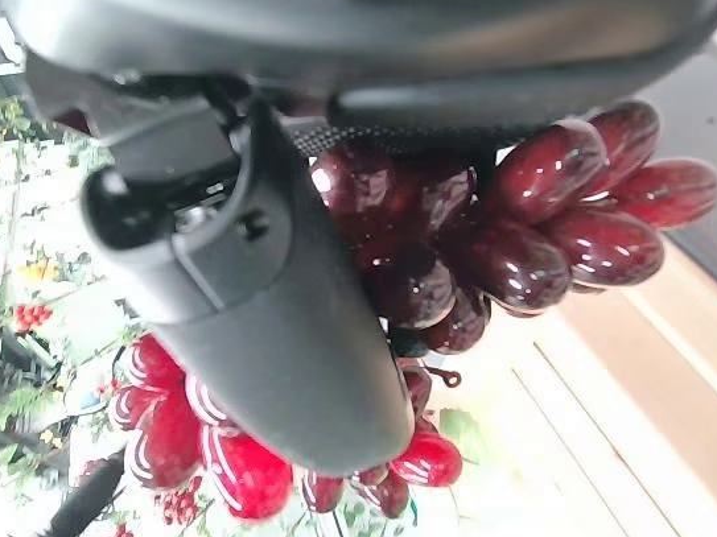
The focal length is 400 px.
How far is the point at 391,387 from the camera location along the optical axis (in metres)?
0.088

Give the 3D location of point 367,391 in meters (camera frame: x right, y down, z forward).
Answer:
(0.002, 0.025, 0.081)

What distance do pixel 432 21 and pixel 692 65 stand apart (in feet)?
1.956

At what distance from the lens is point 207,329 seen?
0.194ft

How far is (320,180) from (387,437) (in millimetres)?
62

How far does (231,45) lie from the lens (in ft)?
0.151

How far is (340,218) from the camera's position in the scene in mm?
94

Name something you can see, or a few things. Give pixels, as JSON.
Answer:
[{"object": "grapes", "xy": [552, 211]}]

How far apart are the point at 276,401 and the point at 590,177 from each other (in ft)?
0.282

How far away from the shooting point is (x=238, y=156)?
0.184 ft

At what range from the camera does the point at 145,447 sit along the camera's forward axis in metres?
0.104

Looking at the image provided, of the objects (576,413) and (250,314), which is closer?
(250,314)

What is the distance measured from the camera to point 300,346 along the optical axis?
6.7cm

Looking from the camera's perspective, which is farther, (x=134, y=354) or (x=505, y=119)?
(x=134, y=354)

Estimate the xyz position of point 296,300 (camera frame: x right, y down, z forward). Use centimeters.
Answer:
(-1.0, 0.5, 6.2)

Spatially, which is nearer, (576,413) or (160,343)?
(160,343)

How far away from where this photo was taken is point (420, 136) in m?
0.087

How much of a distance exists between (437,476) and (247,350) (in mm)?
122
